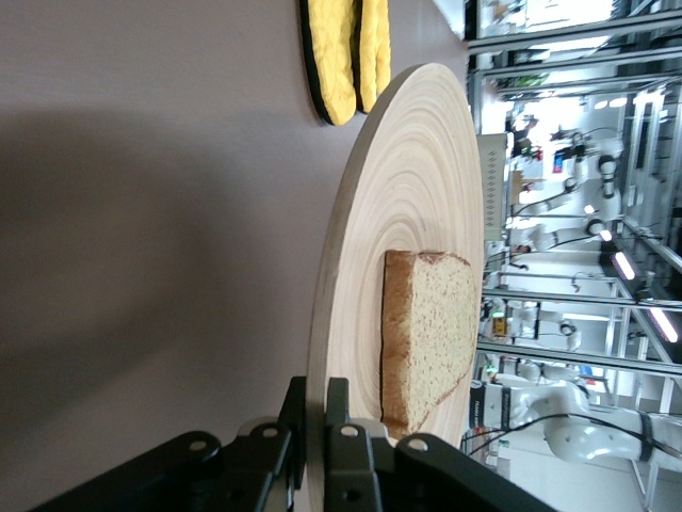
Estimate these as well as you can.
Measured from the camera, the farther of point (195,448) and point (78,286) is point (78,286).
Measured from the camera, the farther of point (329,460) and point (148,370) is point (148,370).
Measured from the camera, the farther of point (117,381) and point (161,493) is point (117,381).
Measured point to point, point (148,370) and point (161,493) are 18 cm apart.
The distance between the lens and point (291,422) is 13 cm.
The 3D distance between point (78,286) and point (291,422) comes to 15 cm.
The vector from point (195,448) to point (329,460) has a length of 4 cm.
